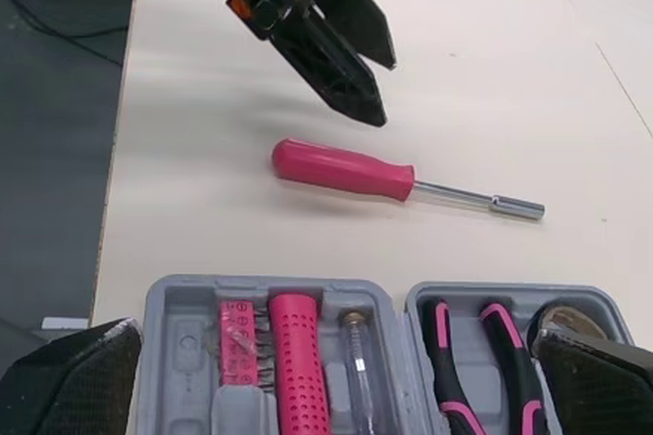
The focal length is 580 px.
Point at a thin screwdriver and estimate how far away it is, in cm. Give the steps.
Pixel: (302, 163)
Edges: (272, 155), (543, 212)
Span in the image = sqrt((543 - 272)^2 + (212 - 155)^2) = 277 px
Actual span ≈ 17.3 cm
Distance from the camera = focal length * actual span / span in the image = 580 * 17.3 / 277 = 36.2 cm
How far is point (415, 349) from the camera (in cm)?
27.9
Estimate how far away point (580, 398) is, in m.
0.09
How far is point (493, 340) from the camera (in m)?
0.29
